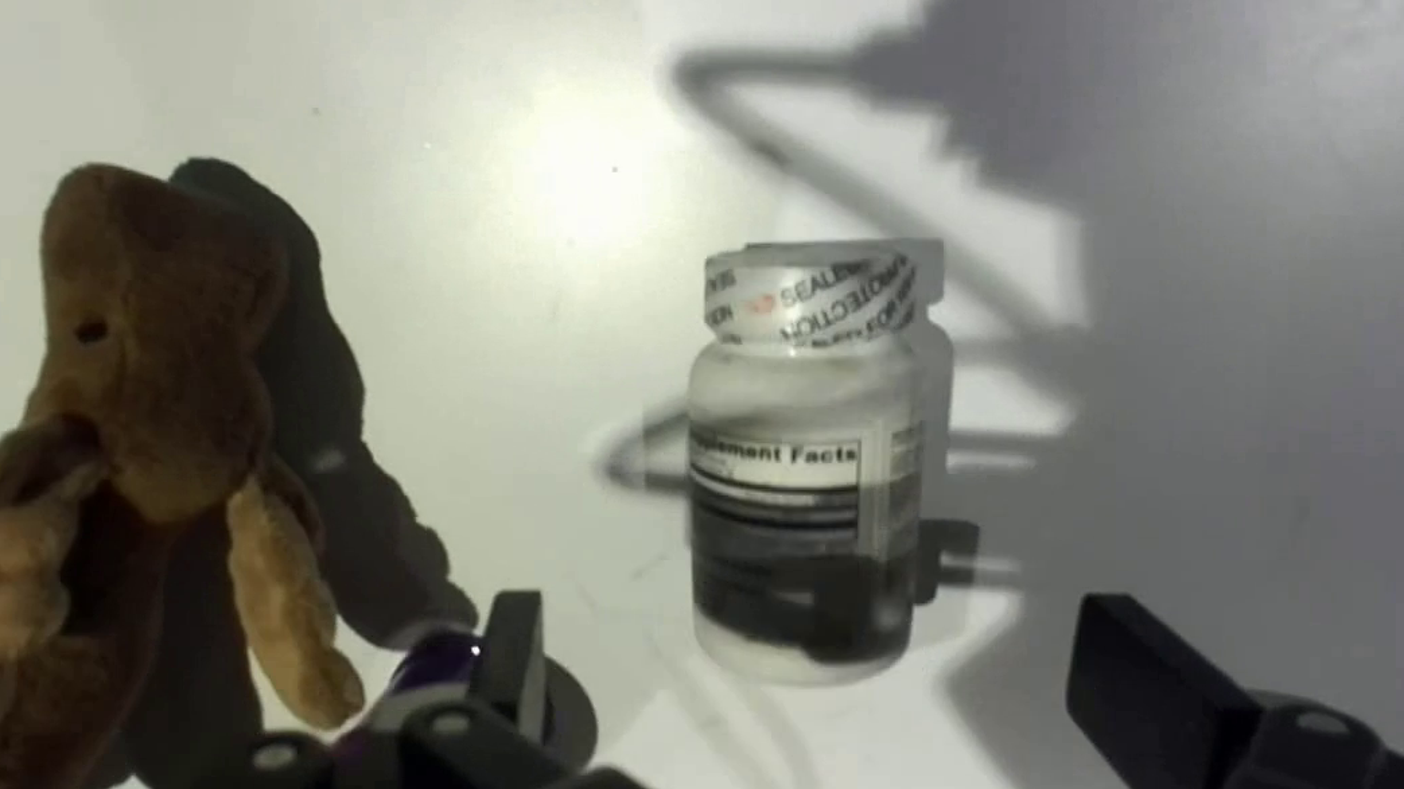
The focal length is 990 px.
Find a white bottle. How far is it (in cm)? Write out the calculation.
Location: (802, 388)
Endpoints: (690, 447), (919, 467)
Apparent span = √((919 − 690)² + (467 − 447)²) = 230 px
True span ≈ 4.3 cm
Depth = focal length × true span ÷ apparent span = 990 × 4.3 ÷ 230 = 18.5 cm
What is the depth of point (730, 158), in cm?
20.8
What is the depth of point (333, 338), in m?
0.241
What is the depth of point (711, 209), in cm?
21.3
